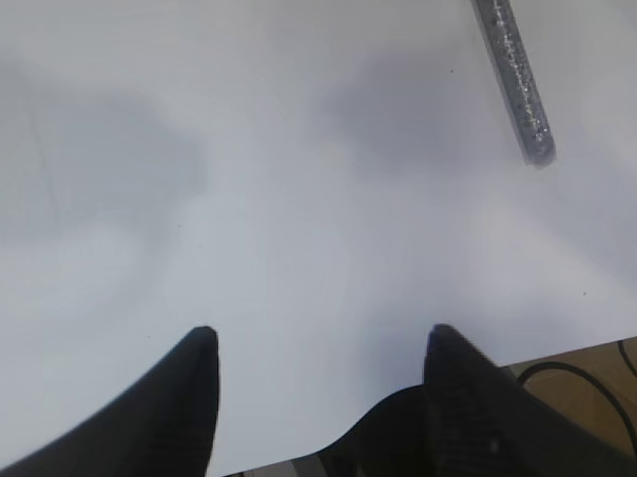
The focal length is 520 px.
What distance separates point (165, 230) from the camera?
244 mm

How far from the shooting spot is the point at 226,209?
0.249 m

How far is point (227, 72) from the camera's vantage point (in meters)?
0.240

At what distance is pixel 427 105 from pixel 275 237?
0.103m

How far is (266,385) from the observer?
0.267 metres

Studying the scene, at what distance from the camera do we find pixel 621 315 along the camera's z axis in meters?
0.313

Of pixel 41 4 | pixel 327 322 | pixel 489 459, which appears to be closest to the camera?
pixel 489 459

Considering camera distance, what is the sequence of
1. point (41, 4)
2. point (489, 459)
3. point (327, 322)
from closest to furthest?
point (489, 459) < point (41, 4) < point (327, 322)

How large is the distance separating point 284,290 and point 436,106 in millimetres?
122

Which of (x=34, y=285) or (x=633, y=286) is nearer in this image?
(x=34, y=285)

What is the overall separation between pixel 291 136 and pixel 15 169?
0.123 m

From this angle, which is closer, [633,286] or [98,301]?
[98,301]

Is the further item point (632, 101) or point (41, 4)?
point (632, 101)

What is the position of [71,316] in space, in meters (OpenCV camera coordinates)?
(-0.113, 0.036, 0.240)

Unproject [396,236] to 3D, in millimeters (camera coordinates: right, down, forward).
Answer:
(41, -1, 272)

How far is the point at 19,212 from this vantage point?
0.228m

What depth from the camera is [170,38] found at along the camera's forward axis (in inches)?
9.13

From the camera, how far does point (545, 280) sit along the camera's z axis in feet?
0.975

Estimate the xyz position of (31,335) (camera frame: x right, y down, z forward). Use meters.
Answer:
(-0.130, 0.044, 0.237)

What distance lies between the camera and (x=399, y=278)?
276 millimetres

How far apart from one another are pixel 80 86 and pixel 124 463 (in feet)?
0.660

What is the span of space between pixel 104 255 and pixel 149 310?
3.3 centimetres

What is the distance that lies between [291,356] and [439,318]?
0.273ft
